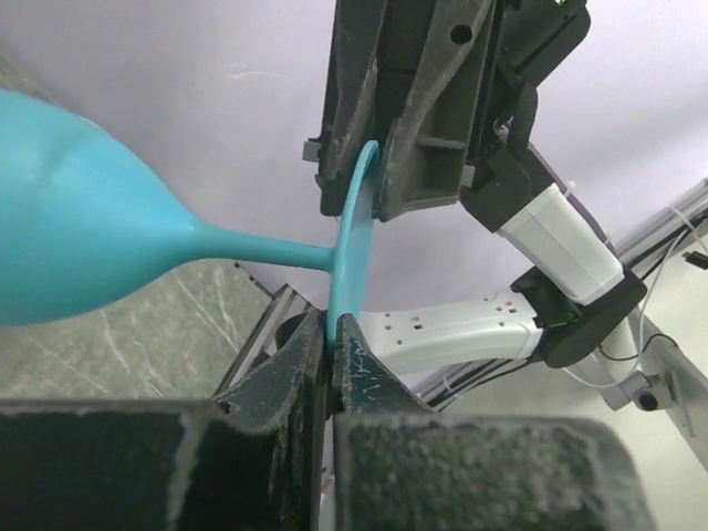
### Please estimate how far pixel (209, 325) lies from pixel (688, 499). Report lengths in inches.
roughly 46.1 inches

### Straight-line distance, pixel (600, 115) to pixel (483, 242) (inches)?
I get 8.6 inches.

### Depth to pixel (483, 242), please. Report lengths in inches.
Looks like 27.2 inches.

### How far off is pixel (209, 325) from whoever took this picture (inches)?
Somewhere near 21.8 inches.

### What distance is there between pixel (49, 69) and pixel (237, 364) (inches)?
approx 19.6 inches

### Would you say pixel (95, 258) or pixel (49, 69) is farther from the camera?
I think pixel (49, 69).

